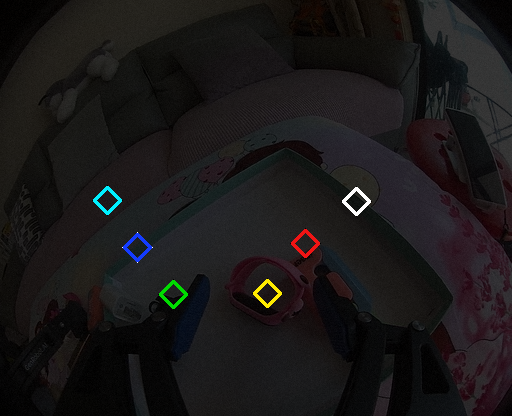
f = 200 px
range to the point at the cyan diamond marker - 425 mm
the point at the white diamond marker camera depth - 159 mm
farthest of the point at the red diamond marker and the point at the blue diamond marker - the point at the blue diamond marker
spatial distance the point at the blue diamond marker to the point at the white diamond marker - 246 mm
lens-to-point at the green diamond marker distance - 188 mm
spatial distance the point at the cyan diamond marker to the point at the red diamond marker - 534 mm
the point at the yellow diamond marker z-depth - 162 mm
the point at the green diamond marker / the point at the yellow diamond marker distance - 103 mm
